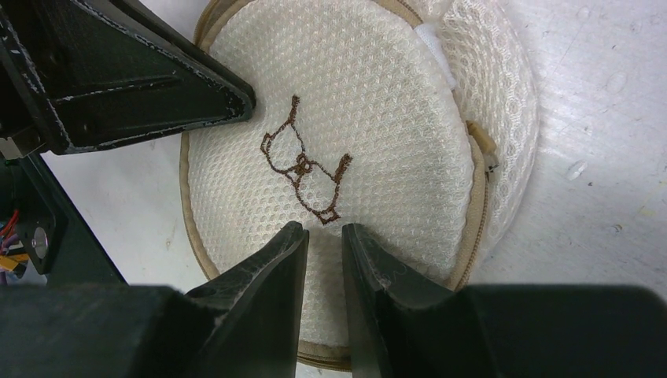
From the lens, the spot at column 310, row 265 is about 15.5cm away.
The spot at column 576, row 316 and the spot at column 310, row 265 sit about 12.9cm from each other.
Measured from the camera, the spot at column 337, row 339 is 14.3cm away.
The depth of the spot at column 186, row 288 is 22.0cm.
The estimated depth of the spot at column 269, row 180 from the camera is 16.4cm.
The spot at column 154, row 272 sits 23.9cm from the camera.
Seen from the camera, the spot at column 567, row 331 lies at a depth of 3.1cm.
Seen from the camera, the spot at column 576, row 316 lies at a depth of 3.2cm.
